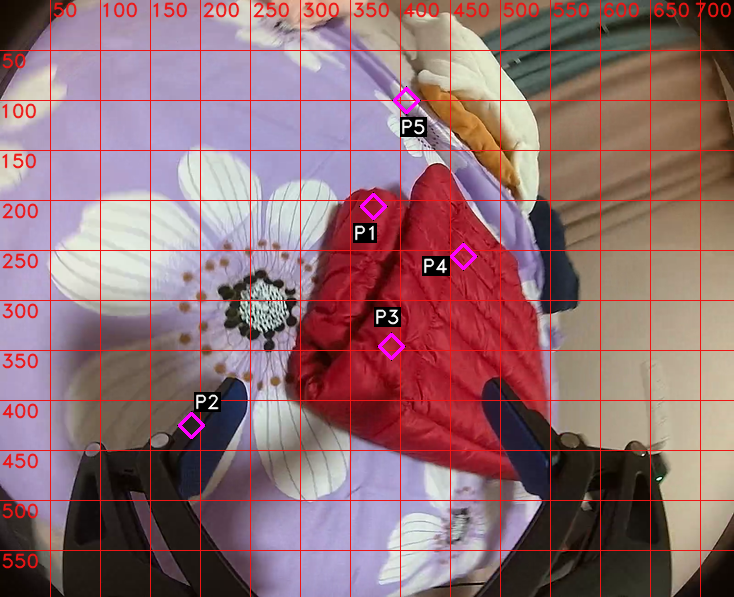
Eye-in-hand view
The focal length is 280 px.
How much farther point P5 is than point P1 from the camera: 250 millimeters.
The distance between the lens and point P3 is 151 millimeters.
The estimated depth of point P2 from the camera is 72 millimeters.
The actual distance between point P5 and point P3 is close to 518 millimeters.
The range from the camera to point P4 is 236 millimeters.
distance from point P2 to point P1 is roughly 180 millimeters
